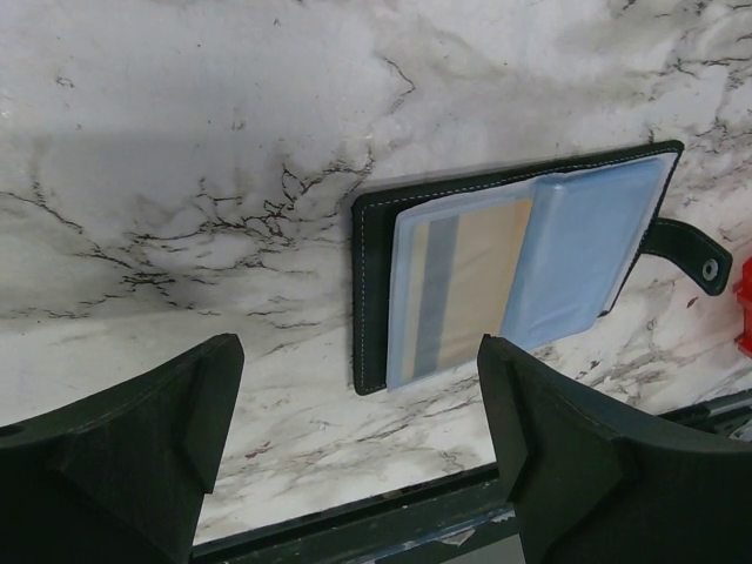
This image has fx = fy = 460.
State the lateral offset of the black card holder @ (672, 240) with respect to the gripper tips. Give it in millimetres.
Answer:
right: 154 millimetres
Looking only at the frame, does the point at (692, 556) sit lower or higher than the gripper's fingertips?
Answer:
lower
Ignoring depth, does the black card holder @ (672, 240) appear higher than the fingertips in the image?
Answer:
yes
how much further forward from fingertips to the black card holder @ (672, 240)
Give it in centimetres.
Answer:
8.4 centimetres
